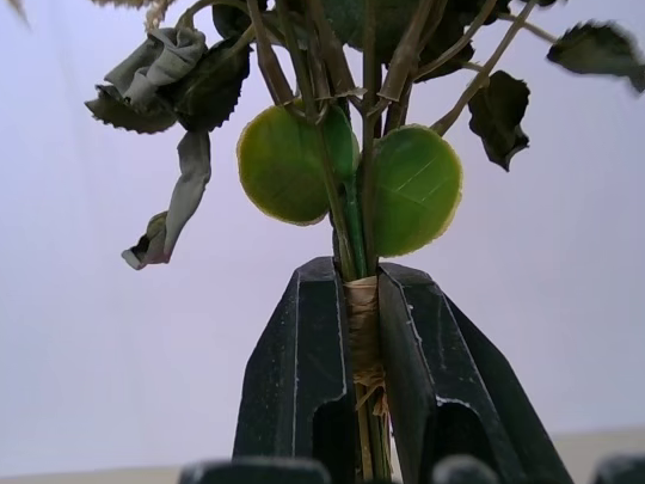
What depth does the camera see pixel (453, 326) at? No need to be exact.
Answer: 0.07m
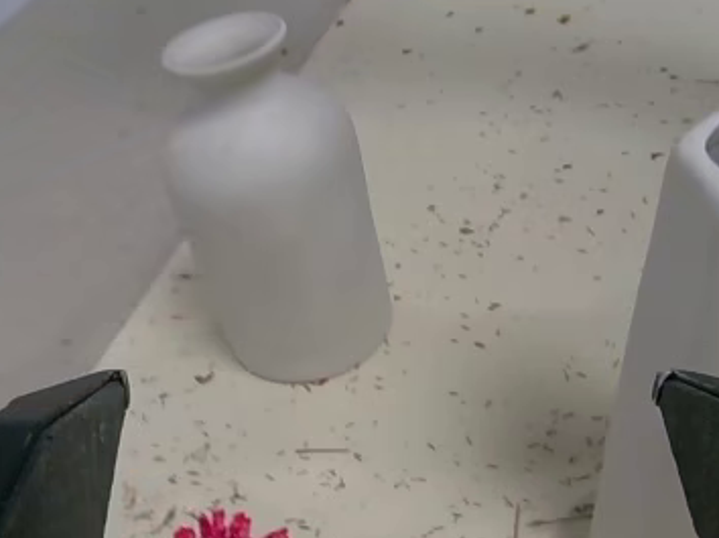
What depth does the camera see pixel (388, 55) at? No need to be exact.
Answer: 0.58m
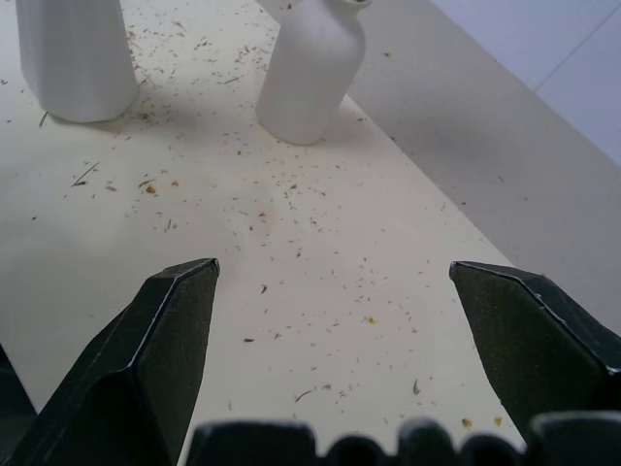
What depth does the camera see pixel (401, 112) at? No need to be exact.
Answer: 0.49m
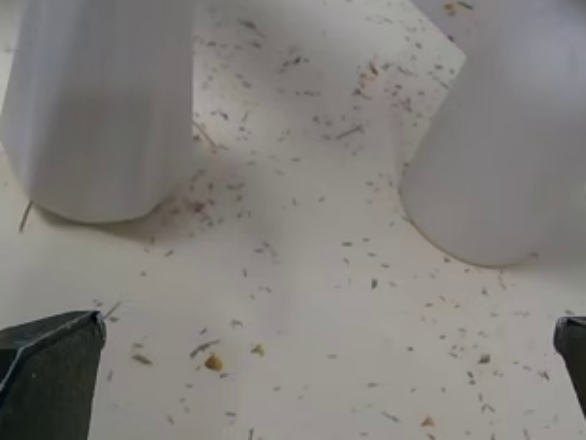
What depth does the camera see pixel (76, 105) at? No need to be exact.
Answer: 0.27m
